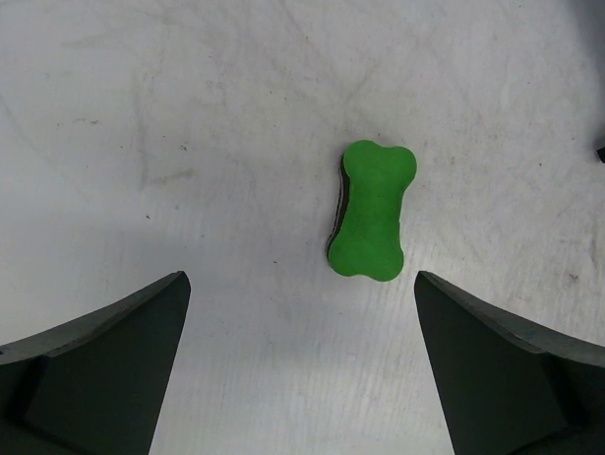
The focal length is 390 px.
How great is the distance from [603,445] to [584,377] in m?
0.011

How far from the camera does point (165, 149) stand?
0.212m

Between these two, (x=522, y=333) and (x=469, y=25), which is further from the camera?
(x=469, y=25)

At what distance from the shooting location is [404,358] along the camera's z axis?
8.61 inches

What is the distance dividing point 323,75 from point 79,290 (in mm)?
179

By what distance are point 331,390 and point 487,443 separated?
0.135 meters

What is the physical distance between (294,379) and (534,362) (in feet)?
0.535

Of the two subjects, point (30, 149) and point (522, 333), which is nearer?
point (522, 333)

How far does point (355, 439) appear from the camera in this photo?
8.54 inches

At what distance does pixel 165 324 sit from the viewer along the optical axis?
12.7 centimetres

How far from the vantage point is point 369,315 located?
0.714 ft

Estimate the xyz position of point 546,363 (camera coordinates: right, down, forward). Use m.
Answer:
(0.044, 0.025, 0.069)

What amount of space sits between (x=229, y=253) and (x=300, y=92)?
0.320 ft

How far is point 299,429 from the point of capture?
215 mm

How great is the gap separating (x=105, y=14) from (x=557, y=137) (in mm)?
263

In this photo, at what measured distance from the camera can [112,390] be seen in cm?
9.2

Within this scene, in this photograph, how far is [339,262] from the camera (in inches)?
7.84

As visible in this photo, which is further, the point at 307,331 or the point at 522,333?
the point at 307,331

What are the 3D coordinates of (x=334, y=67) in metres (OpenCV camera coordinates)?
(0.018, -0.089, 0.216)

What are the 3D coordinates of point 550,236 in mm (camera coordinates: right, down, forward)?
(145, 5, 223)

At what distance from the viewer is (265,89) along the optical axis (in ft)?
0.703
